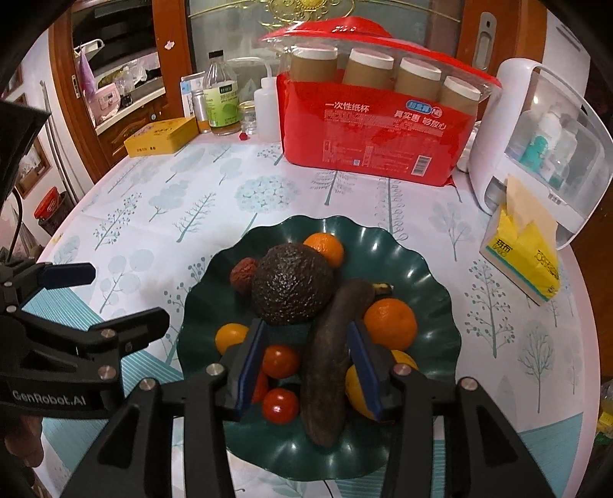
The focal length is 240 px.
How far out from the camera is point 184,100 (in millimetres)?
411

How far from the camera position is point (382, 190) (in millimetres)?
315

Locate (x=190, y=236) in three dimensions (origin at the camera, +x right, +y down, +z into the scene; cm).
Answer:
(-14.2, -3.3, 25.9)

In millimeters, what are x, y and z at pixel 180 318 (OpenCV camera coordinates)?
(-124, 53, 200)

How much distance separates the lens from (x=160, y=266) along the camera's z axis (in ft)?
0.765

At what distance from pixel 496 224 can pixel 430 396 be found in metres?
0.286

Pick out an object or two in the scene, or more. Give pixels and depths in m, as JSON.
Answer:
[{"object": "red package", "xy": [383, 130], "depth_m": 0.261}]

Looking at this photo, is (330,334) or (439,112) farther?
(439,112)

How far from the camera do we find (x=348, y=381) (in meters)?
0.144

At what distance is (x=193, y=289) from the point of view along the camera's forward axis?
0.622ft

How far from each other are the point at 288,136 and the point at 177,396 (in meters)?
0.333

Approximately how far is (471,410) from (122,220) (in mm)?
431

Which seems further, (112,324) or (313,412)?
(313,412)

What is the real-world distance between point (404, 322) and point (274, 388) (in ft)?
0.352

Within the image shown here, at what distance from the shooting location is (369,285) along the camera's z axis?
0.196m

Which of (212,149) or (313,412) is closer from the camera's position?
(313,412)

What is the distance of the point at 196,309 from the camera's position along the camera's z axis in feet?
0.603

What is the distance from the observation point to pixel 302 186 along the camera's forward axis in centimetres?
31.4
